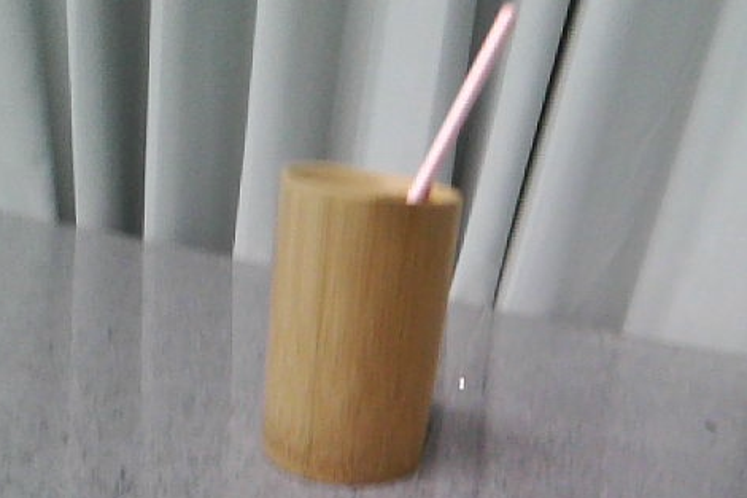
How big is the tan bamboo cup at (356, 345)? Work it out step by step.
Actual size ≈ 14.8 cm
Edge pixels: (343, 483), (373, 174)
Apparent size = √((373 - 343)² + (483 - 174)²) = 310 px
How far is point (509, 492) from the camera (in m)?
0.374
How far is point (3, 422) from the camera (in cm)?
35.8
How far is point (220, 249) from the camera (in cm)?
74.6
